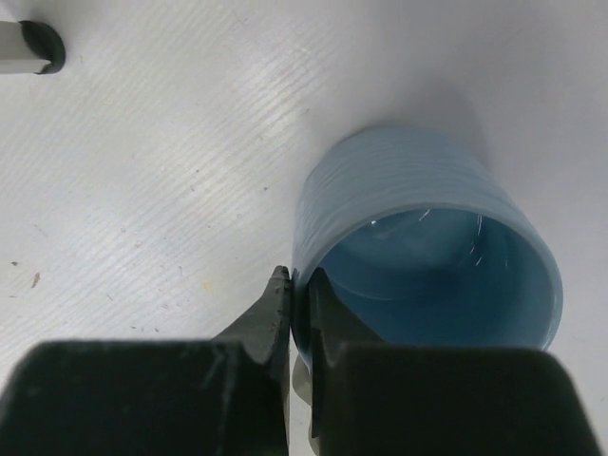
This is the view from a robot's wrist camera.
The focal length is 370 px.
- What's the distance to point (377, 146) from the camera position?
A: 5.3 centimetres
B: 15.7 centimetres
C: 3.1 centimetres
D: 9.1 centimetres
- B
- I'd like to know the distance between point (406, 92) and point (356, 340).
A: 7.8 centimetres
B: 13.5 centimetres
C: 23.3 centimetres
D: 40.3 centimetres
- B
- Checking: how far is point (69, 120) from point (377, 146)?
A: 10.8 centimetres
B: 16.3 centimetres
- B
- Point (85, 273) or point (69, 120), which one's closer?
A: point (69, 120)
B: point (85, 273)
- A
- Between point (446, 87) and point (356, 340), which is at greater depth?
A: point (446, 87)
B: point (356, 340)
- A
